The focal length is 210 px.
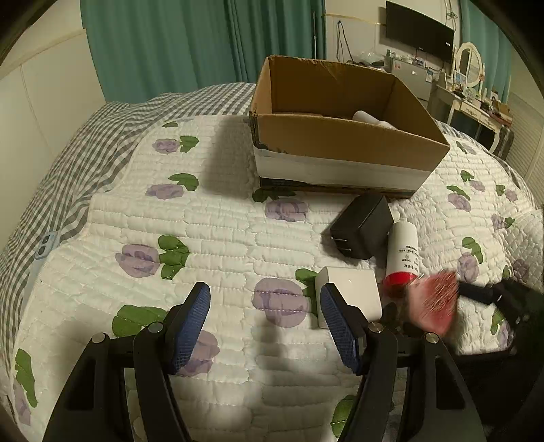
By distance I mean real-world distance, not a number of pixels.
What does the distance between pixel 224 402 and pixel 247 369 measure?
29mm

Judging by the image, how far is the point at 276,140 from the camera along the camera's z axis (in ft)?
0.585

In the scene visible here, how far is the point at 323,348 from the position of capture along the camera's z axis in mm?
143

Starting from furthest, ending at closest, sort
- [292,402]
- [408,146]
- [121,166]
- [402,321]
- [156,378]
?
[121,166] → [408,146] → [402,321] → [292,402] → [156,378]

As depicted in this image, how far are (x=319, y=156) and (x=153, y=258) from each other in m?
0.182

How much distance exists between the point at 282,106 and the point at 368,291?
31.5 centimetres

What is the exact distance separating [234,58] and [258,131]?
2.174 m

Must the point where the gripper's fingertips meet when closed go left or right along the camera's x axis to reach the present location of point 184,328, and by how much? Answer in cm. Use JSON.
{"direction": "left", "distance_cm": 3.3}

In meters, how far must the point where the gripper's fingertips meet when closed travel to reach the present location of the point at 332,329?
0.052

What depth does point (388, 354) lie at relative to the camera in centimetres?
5.7

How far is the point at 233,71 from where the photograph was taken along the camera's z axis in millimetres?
1649

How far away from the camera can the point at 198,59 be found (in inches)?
42.75

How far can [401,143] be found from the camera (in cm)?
15.6

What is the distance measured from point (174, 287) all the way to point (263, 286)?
76mm

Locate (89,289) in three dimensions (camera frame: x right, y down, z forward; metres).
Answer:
(-0.139, 0.045, 0.118)

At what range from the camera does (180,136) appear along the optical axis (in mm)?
289

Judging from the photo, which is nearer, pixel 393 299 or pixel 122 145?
pixel 393 299

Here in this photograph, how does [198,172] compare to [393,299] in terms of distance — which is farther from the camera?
[198,172]

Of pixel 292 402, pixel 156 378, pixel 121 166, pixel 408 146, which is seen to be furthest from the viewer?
pixel 121 166

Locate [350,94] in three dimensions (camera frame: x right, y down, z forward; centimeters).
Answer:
(14.4, -23.2, 27.4)

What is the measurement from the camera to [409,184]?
209 mm

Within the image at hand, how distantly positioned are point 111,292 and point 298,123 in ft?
0.676

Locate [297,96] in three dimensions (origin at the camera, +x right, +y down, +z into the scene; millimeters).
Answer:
(55, -227, 292)

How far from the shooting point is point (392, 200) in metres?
0.238

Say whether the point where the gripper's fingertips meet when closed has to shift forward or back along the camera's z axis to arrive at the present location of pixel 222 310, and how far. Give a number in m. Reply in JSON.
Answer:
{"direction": "forward", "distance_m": 0.026}

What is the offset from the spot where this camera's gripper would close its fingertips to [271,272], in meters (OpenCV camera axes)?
(0.006, 0.000, 0.052)

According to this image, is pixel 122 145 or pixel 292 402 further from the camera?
pixel 122 145
